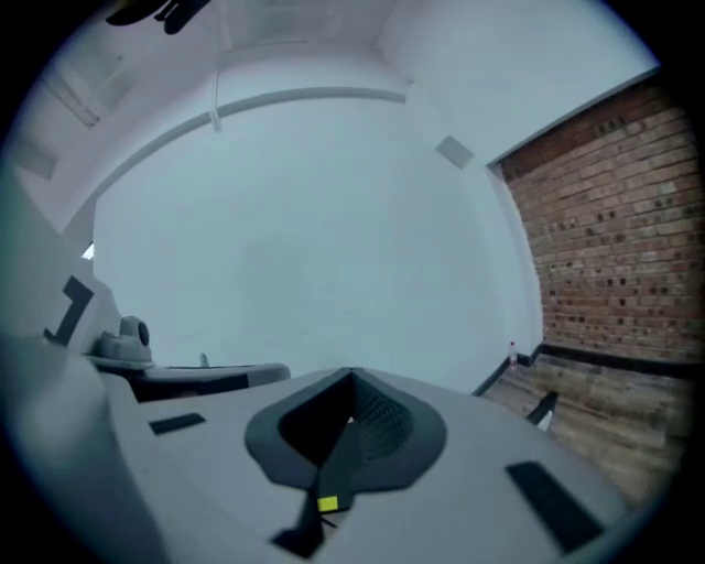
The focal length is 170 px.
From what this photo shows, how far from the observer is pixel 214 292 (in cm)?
53.0

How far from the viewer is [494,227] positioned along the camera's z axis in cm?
82.9

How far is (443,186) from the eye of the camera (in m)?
0.830

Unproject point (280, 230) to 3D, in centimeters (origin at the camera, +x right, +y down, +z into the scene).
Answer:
(-28.4, -21.2, 60.4)

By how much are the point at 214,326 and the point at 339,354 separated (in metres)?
0.507

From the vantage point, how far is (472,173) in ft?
2.697

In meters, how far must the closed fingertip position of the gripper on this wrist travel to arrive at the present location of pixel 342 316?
0.542

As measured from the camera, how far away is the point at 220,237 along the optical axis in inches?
21.40

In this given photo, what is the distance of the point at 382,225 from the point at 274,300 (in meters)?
0.549

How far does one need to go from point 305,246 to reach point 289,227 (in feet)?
0.335

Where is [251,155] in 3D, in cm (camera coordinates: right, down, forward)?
(-46.2, -59.0, 57.7)

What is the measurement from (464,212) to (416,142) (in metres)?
0.525

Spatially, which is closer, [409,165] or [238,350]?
[238,350]

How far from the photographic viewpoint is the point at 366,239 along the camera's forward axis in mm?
687

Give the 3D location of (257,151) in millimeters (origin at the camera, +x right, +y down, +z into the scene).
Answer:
(-442, -618, 583)

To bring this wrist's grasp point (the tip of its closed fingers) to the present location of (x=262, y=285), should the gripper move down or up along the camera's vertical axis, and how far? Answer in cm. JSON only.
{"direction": "up", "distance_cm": 4.9}

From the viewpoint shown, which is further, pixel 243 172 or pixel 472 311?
pixel 472 311

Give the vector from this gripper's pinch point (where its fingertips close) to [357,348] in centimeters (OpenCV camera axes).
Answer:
(2.6, 20.7, 54.2)

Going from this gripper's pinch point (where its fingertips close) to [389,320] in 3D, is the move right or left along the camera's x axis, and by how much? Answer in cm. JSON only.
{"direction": "right", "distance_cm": 16.3}

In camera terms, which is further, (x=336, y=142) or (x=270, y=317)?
(x=336, y=142)

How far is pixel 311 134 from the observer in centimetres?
64.9

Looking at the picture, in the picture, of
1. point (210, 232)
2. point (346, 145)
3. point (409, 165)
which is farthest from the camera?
point (409, 165)

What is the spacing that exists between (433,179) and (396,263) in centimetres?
60.0

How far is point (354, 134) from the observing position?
706 millimetres

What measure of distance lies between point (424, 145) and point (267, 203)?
1.001 metres

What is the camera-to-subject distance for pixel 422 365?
0.720m

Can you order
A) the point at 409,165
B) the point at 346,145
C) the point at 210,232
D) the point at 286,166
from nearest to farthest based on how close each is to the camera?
the point at 210,232 < the point at 286,166 < the point at 346,145 < the point at 409,165
